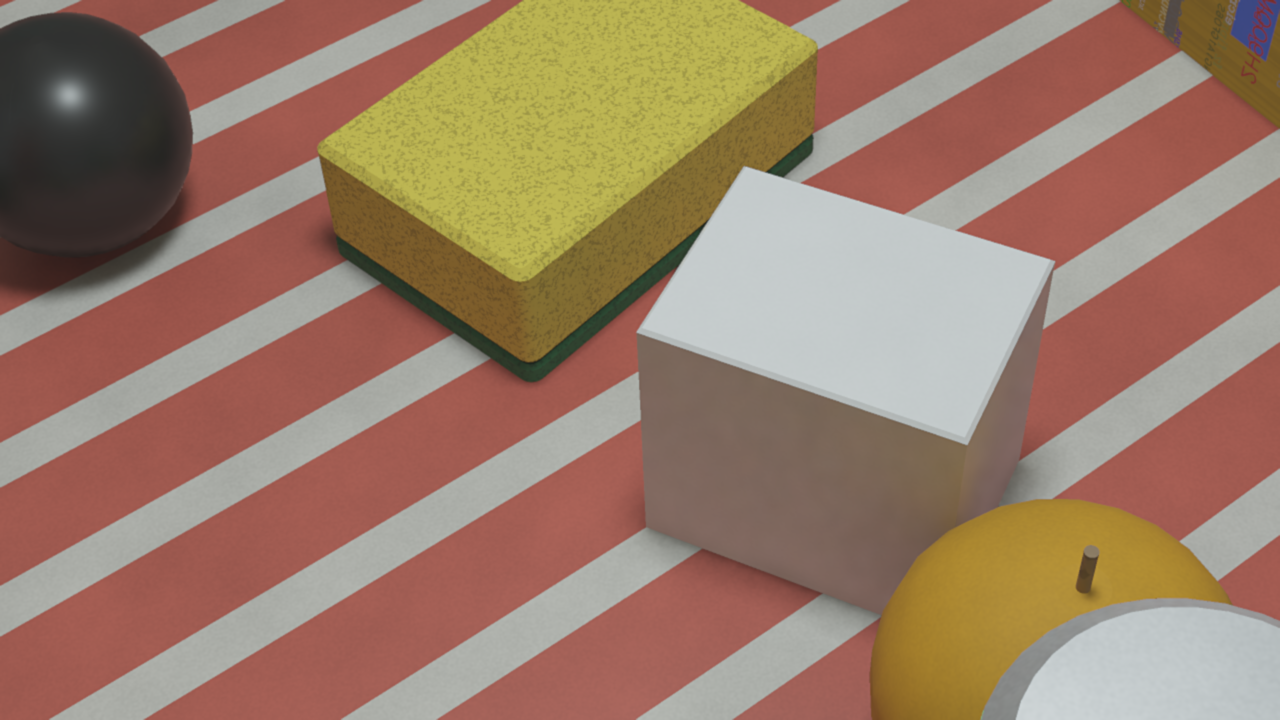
Estimate how far from the lens the block near x=834, y=385 is.
Answer: 35.5 cm
Depth of the surface at x=820, y=347 from the viewer?
Answer: 36.1 cm
distance camera the ball near x=86, y=135
Answer: 43.2 cm
camera to the surface at x=1047, y=635 distance pls
Answer: 23.9 cm
Compute the depth of the surface at x=56, y=198 in camera coordinates.
Answer: 43.5 cm
